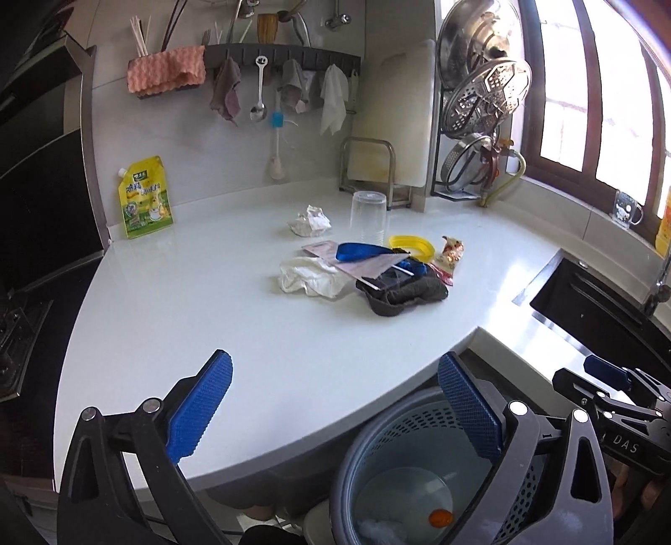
Input: Camera-to-point at (450, 320) range?
Output: 27.1 centimetres
Input: How far does the camera sit from the point at (451, 262)?
Output: 32.6 centimetres
Input: Tell me the distance between the camera and the point at (388, 186).
Output: 56.1 centimetres
Input: How far back from the lens is the counter @ (210, 315)?
Output: 26.6 centimetres
Input: How far is the point at (269, 94) from where the picture was taken?
Output: 49.2 centimetres
Input: Give me the depth of the point at (165, 204).
Output: 48.2 centimetres
